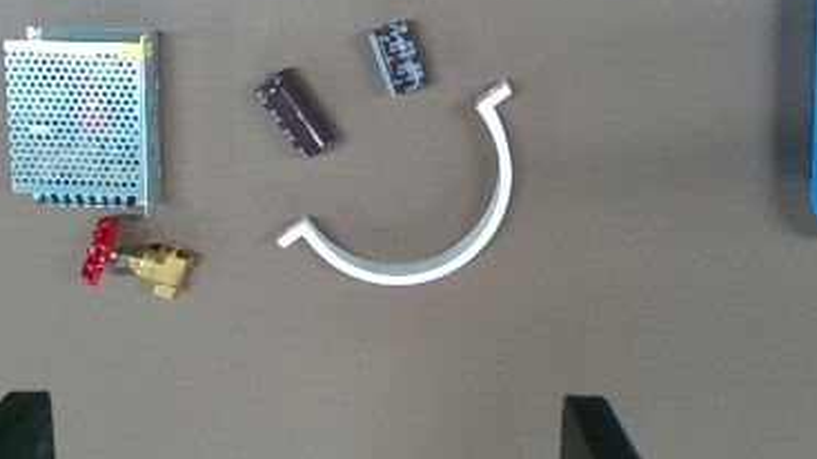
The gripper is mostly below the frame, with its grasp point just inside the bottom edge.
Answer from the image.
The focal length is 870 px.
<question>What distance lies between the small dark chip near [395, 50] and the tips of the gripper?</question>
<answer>44.3cm</answer>
